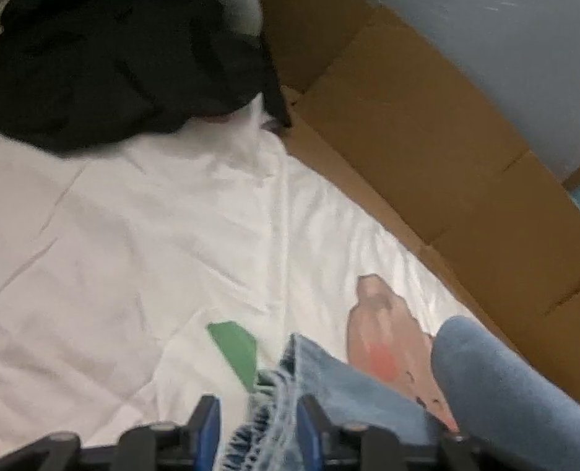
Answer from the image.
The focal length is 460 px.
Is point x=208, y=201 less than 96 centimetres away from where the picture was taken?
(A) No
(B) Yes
B
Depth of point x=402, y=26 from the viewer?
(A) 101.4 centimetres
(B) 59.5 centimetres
B
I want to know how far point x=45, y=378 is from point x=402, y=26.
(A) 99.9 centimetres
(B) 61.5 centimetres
B
